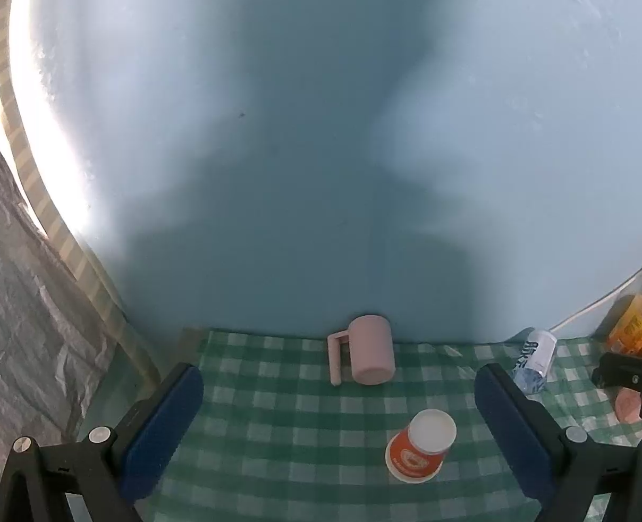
(1) distance the green checked tablecloth at <286, 469> and the pink mug at <369, 357>
(in millimetres) Format: JSON
Solution: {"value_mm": 212}
(2) What depth does the camera see the pink mug at <369, 357> at? (in millimetres) Format: JSON
Solution: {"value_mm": 478}
(3) quick q: the green checked tablecloth at <286, 469> under 200 mm from the cam? Format: JSON
Solution: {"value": false}
(4) Length of the straight line joining the orange paper cup at <420, 447> and point <209, 80>? (in millimetres) Format: JSON
Solution: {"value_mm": 496}
(5) Kindly provide the distance between point <454, 428> and point <133, 112>. (in millimetres) Format: JSON
Solution: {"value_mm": 580}
(6) Point <585, 288> or the orange paper cup at <420, 447>, which one's closer? Format: JSON
Solution: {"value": "orange paper cup at <420, 447>"}
(7) Please tell me the depth of point <454, 428> as seen from the camera. (in millimetres) Format: JSON
Solution: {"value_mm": 337}
(8) what's the real distance point <267, 400> to point <334, 381>
(in millimetres) Format: JSON
Solution: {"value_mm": 112}
